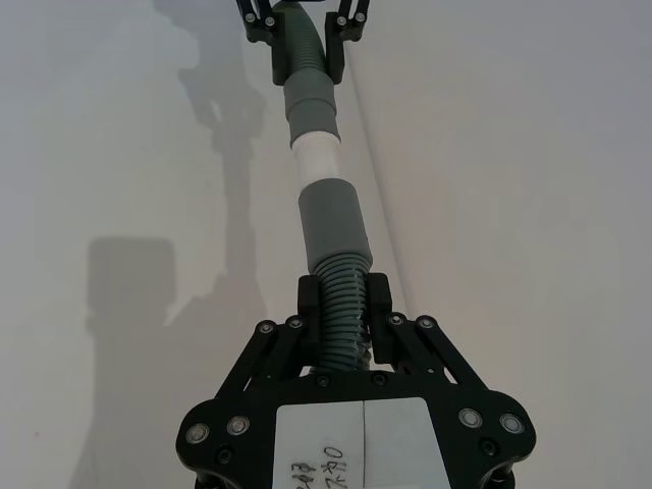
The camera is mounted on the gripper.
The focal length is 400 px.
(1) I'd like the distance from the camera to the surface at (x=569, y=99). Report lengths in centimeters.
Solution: roughly 44.3cm
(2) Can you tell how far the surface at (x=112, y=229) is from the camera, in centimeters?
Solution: roughly 27.3cm
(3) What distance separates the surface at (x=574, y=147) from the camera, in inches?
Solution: roughly 17.1in
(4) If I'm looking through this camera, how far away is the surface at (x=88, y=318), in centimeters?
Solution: roughly 24.5cm
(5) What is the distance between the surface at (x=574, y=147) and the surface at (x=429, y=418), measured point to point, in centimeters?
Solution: roughly 43.6cm
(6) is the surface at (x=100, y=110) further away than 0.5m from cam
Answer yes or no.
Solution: no
